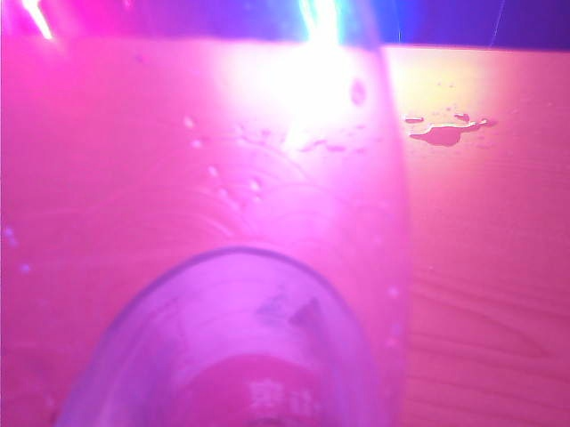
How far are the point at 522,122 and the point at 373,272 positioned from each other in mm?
212

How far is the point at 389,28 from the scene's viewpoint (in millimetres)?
1548

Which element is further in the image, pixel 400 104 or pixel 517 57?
pixel 517 57

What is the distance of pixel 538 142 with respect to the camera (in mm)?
331

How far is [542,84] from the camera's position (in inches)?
15.76

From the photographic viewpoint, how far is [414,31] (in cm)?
151.8

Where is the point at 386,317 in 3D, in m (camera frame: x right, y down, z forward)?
(0.055, 0.060, 0.230)

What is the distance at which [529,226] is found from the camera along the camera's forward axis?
0.27 meters

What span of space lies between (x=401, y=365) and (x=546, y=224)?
0.14 m

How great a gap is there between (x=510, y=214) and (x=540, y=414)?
0.438 feet

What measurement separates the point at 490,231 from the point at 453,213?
2.6 cm

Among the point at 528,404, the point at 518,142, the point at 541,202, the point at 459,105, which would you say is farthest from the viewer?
the point at 459,105

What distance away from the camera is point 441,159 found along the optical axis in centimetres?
32.6

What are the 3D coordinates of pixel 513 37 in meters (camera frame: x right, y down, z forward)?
(0.774, -0.605, 1.408)

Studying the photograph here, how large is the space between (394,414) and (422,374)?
2.4 cm

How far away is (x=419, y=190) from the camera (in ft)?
0.98

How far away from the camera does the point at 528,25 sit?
1.36 meters

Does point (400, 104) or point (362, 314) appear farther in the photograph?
point (400, 104)

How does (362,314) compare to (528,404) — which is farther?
(362,314)

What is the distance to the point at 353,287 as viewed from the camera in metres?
0.25

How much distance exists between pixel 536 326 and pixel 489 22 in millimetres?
1500

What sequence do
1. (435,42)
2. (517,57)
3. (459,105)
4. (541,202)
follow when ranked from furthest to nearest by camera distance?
(435,42), (517,57), (459,105), (541,202)

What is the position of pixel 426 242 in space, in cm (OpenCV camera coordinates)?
(8.8, 2.0, 26.2)
